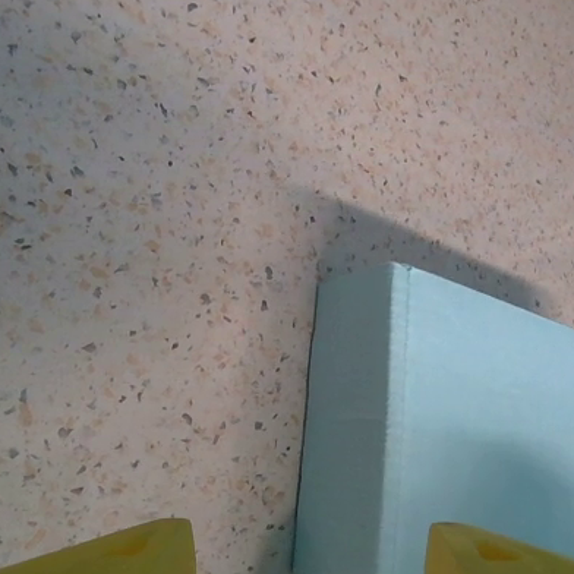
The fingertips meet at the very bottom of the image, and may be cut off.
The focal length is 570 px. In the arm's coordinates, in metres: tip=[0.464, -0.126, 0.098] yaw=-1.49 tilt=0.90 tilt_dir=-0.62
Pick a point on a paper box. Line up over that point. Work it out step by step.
Paper box: pixel (464, 415)
Where the gripper would land: (120, 502)
Error right in the picture: about 0.097 m
Error up in the picture: about 0.025 m
Picture right, in the arm's axes = (cos(yaw), sin(yaw)) = (cos(-1.49), sin(-1.49)) = (0.081, -0.997)
Picture up, in the arm's axes = (-sin(yaw), cos(yaw)) = (0.997, 0.081)
Move = error right * picture right + error up * picture up = 0.097 * (0.081, -0.997) + 0.025 * (0.997, 0.081) = (0.033, -0.095) m
Target = tip + move = (0.464, -0.126) + (0.033, -0.095) = (0.497, -0.221) m
Distance to move = sqrt(0.033^2 + (-0.095)^2) = 0.101 m
Already lined up (within 0.02 m)? 0.101 >= 0.02, so no
